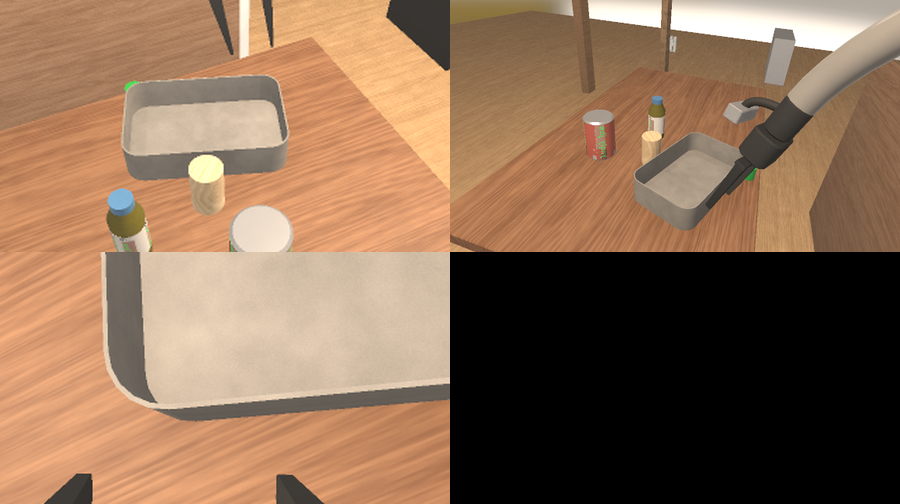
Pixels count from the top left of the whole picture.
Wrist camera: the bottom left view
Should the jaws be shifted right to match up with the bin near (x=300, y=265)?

yes

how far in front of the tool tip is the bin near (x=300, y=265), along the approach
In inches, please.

roughly 4.1 in

